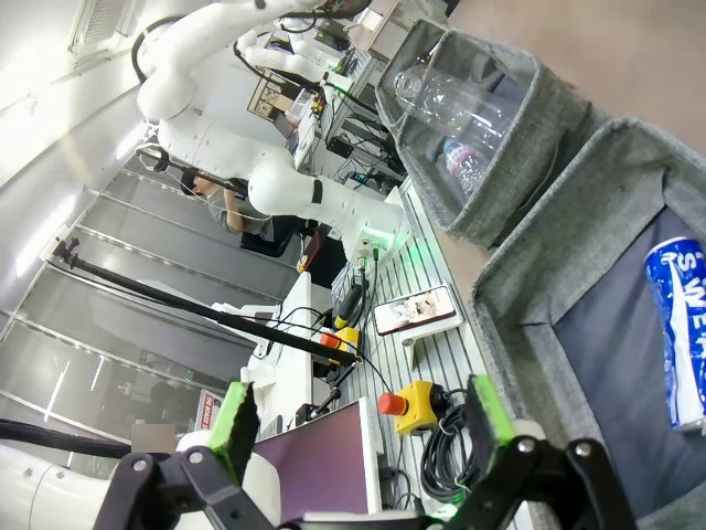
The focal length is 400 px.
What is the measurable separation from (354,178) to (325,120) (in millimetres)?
493

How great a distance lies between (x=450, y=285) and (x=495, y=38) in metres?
0.481

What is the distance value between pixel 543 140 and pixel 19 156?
114.51 inches

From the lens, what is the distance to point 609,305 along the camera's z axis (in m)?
0.294

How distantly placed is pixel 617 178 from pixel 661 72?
0.508 feet

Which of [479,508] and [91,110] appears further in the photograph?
[91,110]

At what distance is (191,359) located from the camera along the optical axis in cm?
306.3

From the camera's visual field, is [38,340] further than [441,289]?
Yes

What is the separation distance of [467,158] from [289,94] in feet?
8.559

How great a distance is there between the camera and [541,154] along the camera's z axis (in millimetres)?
360

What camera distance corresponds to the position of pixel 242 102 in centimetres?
461.2

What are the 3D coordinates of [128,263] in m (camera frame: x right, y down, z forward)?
(-2.045, -0.094, 3.227)

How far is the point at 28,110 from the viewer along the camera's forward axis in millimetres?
1747

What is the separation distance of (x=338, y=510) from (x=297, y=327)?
0.589 metres

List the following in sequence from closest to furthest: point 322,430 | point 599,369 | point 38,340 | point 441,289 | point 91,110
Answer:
point 599,369 < point 441,289 < point 322,430 < point 38,340 < point 91,110

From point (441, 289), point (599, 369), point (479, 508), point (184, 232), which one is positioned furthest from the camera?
point (184, 232)

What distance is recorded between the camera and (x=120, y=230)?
333.9 cm

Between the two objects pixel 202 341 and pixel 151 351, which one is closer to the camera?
pixel 151 351

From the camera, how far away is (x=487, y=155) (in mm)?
455

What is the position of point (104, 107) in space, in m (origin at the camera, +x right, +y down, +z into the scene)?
(-2.212, -1.474, 2.833)

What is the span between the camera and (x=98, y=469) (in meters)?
2.085

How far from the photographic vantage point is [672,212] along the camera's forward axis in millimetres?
252

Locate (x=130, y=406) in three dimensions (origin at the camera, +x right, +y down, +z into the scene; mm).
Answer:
(-1673, 1000, 2553)
